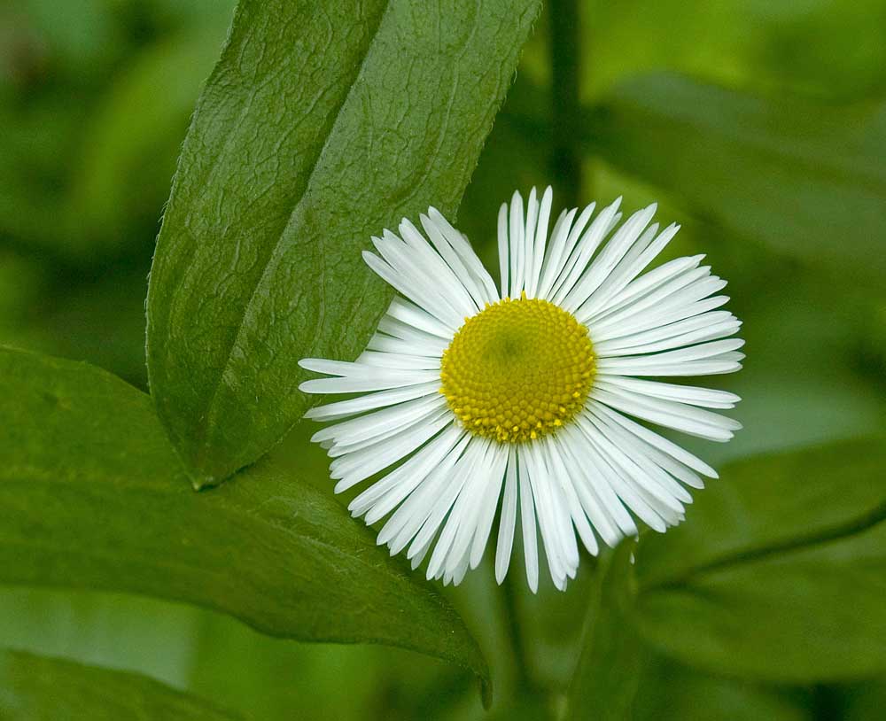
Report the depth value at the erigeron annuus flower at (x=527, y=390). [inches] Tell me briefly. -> It's about 2.1 inches away.
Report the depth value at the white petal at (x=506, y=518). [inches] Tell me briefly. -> It's about 2.1 inches away.
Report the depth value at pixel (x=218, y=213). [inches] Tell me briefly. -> It's about 2.0 inches away.
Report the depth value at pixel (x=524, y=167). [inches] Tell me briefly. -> It's about 2.9 inches away.
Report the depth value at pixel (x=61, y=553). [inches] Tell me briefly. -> It's about 1.8 inches away.
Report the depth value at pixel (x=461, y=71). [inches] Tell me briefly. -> It's about 2.1 inches away.
